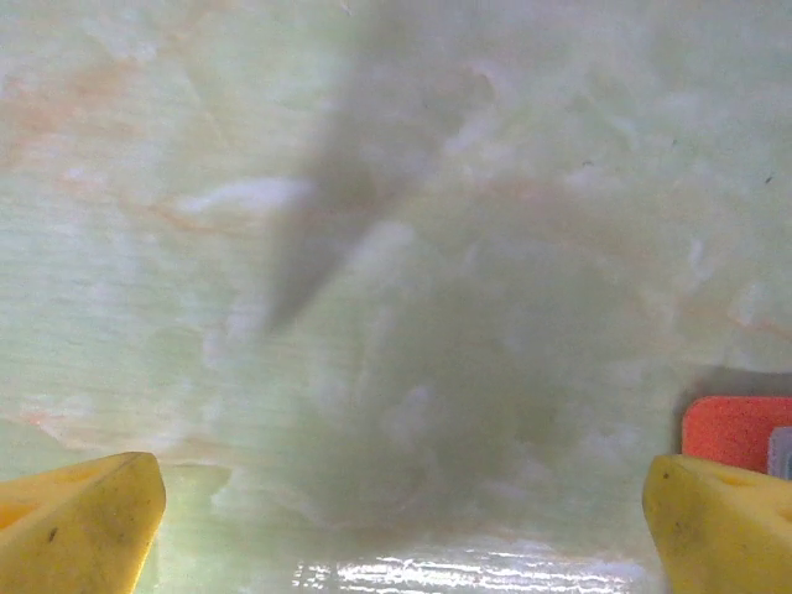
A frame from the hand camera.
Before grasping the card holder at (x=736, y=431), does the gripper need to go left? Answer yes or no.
no
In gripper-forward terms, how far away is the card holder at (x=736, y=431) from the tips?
about 17 mm
